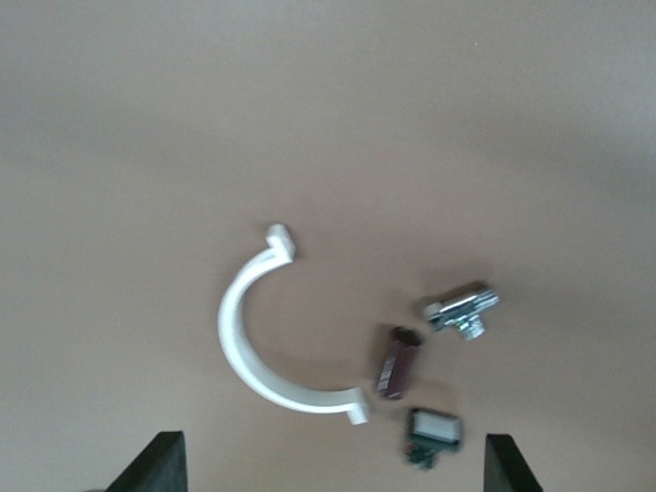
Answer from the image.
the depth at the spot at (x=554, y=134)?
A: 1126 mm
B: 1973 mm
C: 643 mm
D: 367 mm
D
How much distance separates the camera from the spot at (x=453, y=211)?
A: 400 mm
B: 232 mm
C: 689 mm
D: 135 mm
A
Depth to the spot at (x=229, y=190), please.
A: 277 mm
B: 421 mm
B
